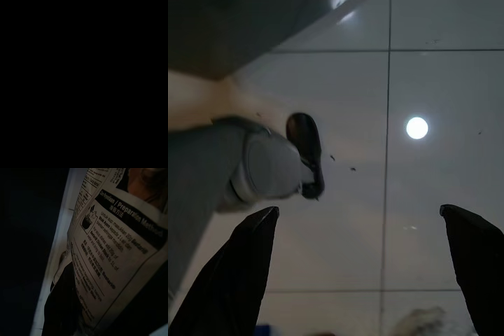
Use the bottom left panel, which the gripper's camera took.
Where along the depth axis is the point at (160, 228), counting from the camera? 66 mm
How far does the camera sit from the point at (86, 294)? 70 mm
Can you tell how far the point at (97, 271) is from the camera? 68 mm
Measure the straight-line distance from the point at (143, 173) to the point at (97, 271). 59 mm
depth from camera for the point at (163, 258) 62 mm
Could you estimate how far the point at (143, 173) is from the camera? 78 mm
So how far away from us is the point at (136, 292) in this picture? 70 mm
